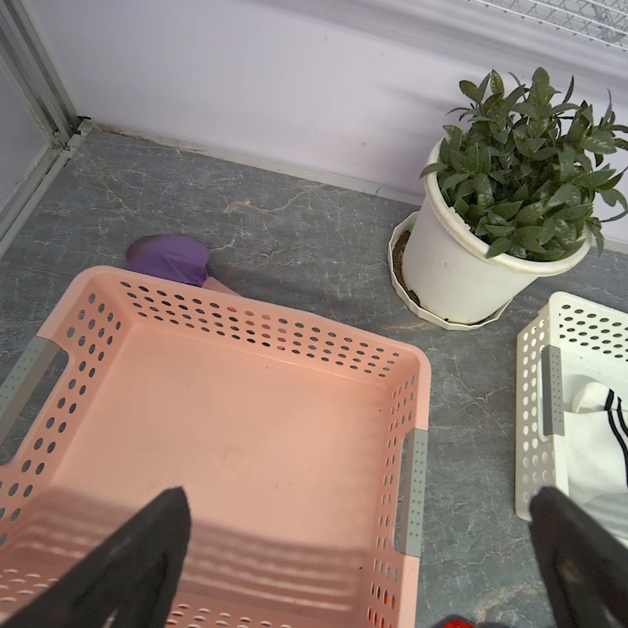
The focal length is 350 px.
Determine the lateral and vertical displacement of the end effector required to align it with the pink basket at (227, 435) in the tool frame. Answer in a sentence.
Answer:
The sideways and vertical offset from the gripper's axis to the pink basket at (227, 435) is 115mm to the left and 155mm down.
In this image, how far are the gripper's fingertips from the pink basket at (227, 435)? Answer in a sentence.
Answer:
From the end effector fingertips to the pink basket it is 262mm.
